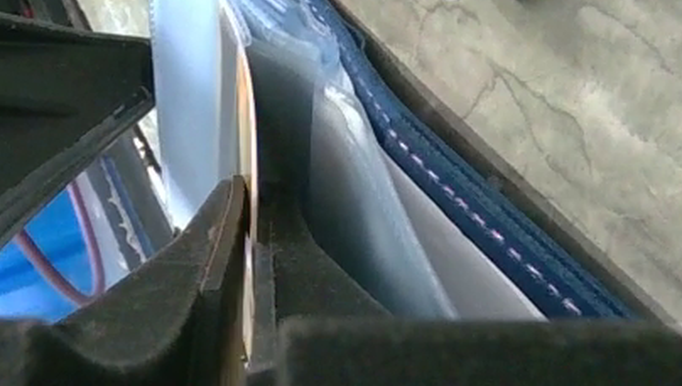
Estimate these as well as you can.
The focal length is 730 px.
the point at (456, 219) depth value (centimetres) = 10
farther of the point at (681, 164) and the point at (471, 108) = point at (471, 108)
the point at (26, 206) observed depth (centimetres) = 18
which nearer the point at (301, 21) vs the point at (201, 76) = point at (301, 21)
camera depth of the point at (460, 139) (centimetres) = 11
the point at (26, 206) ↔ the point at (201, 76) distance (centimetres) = 6
